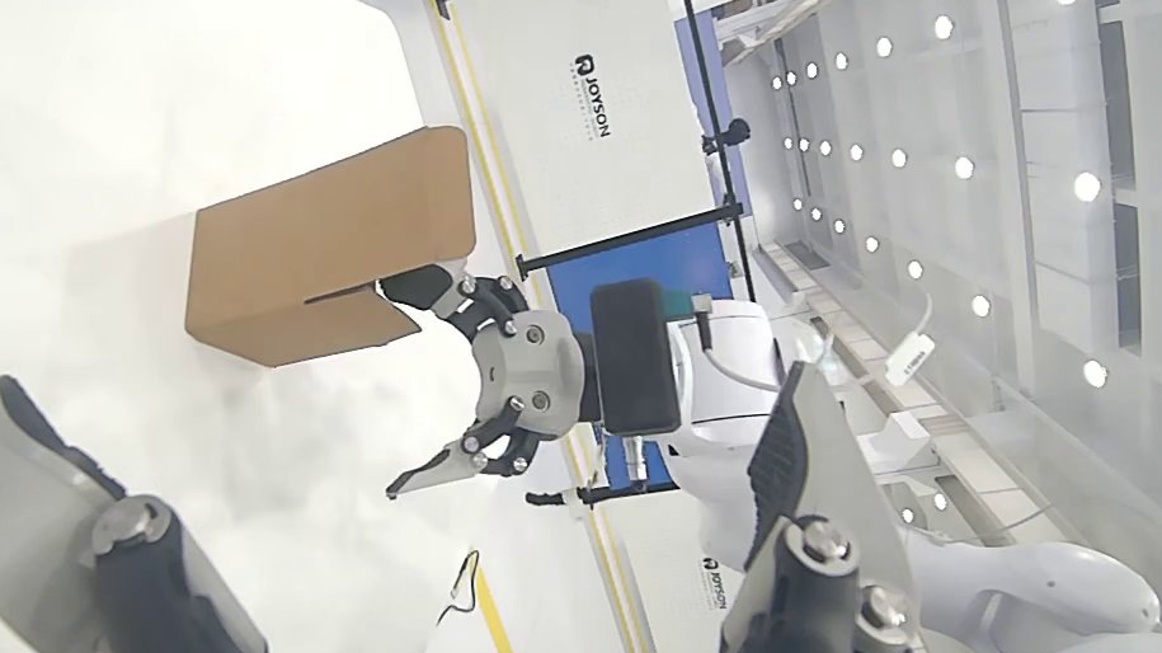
the brown corrugated cardboard carton at (288, 262) grip opening (centimetres):
10.3
the brown corrugated cardboard carton at (288, 262) distance to camera (centimetres):
32.6
